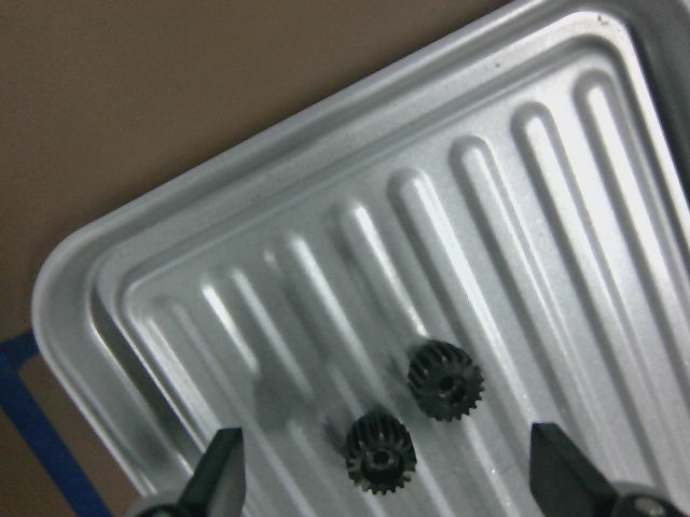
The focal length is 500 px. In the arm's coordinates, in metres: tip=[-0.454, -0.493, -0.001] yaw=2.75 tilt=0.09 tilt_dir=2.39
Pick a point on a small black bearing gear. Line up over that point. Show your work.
Small black bearing gear: pixel (382, 458)
Where the gripper would land: (384, 438)
Offset right in the image ≈ -0.001 m
Offset up in the image ≈ -0.005 m
Image right, in the arm's axes = (cos(yaw), sin(yaw)) = (cos(2.75), sin(2.75)) = (-0.924, 0.382)
Image up, in the arm's axes = (-sin(yaw), cos(yaw)) = (-0.382, -0.924)
Move = offset right * image right + offset up * image up = -0.001 * (-0.924, 0.382) + (-0.005) * (-0.382, -0.924) = (0.003, 0.004) m
Goal = tip + move = (-0.454, -0.493) + (0.003, 0.004) = (-0.451, -0.489) m
Distance to move = sqrt(0.003^2 + 0.004^2) = 0.005 m
Already lined up (within 0.02 m)? 0.005 < 0.02, so yes
